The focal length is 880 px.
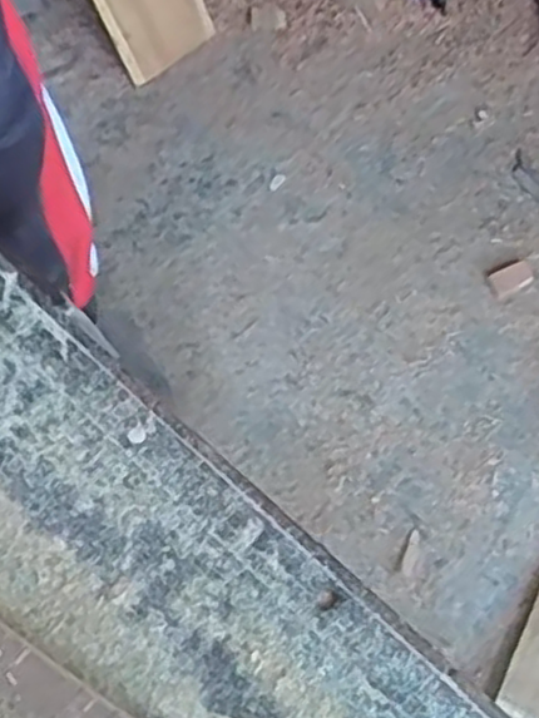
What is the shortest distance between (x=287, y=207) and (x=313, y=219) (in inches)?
1.44

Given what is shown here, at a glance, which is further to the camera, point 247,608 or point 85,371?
point 85,371

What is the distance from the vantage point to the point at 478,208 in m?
1.078

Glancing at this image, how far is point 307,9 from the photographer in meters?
1.214

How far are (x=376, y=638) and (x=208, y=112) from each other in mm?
883

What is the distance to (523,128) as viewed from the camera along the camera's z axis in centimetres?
113.3

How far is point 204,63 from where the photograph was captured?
1.191 metres

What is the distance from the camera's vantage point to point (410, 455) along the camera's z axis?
3.032 feet

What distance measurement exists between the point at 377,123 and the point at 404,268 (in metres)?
0.222

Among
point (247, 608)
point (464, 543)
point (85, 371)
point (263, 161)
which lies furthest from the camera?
point (263, 161)

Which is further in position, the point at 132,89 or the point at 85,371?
the point at 132,89

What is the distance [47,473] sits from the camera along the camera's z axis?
435 millimetres

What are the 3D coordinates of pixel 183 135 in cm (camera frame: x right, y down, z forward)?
(-10.6, -27.8, 112.8)

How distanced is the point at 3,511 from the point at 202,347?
581 mm

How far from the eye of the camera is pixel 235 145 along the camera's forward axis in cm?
112.2

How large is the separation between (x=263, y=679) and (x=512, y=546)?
55.2 cm

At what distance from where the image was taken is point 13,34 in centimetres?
61.2

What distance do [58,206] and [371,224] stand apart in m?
0.418

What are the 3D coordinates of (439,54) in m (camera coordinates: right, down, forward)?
(0.230, -0.408, 1.200)

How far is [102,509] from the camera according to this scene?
425 mm

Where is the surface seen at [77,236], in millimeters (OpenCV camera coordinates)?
(-172, -109, 808)

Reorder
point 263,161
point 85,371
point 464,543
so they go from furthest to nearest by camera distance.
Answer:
point 263,161 → point 464,543 → point 85,371
